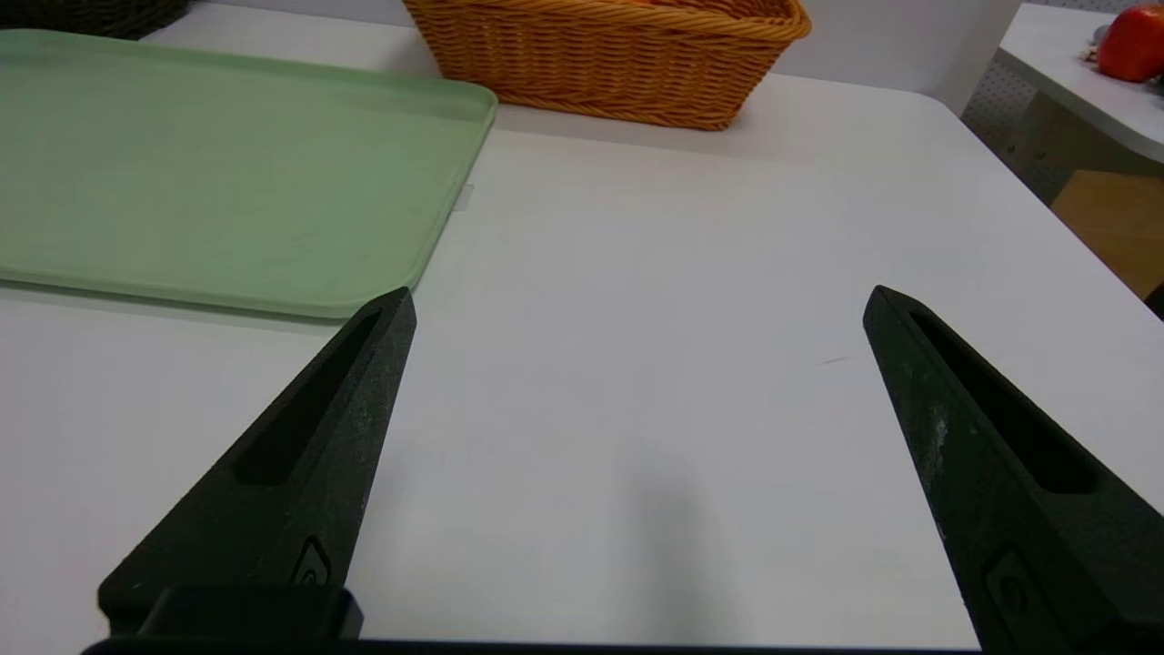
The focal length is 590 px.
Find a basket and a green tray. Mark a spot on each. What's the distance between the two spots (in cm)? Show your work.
Basket: at (660, 62), depth ~ 40.7 cm
Green tray: at (228, 180), depth ~ 33.0 cm
Gap across the image ~ 27.2 cm
Depth gap = 40.7 - 33.0 = 7.7 cm
Total distance = sqrt(gap across the image**2 + depth gap**2) = sqrt(27.2**2 + 7.7**2) = 28.3 cm
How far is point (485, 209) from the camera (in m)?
0.34
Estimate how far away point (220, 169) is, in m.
0.34
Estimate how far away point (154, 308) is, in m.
0.25
